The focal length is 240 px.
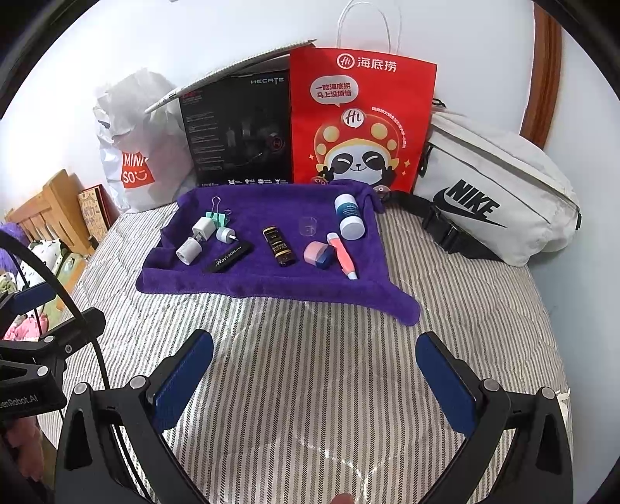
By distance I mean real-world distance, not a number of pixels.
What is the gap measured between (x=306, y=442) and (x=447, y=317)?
8.90 inches

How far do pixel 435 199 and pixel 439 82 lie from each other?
0.25 metres

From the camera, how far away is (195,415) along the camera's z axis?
19.0 centimetres

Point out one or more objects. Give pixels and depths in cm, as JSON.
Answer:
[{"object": "purple towel", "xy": [271, 282], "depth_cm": 26.6}, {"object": "white Nike waist bag", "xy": [495, 186], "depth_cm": 28.2}]

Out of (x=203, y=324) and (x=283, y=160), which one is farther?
(x=283, y=160)

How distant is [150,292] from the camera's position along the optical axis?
0.959 feet

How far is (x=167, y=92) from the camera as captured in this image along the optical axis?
1.157ft

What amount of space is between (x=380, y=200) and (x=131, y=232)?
1.636 ft

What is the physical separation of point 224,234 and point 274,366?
0.20 metres

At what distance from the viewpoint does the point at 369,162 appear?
1.246ft

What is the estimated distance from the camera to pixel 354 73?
0.27 meters

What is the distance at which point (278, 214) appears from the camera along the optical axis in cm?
39.6

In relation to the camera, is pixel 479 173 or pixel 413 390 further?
pixel 479 173

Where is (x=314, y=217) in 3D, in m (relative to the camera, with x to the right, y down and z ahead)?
(-0.001, -0.075, 0.390)

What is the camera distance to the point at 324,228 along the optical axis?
372 millimetres

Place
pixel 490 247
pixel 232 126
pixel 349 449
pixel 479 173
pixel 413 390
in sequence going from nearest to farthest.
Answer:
pixel 349 449
pixel 413 390
pixel 479 173
pixel 490 247
pixel 232 126

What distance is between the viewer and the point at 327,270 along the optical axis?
1.039ft

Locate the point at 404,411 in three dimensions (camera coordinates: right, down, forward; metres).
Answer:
(0.092, 0.153, 0.198)
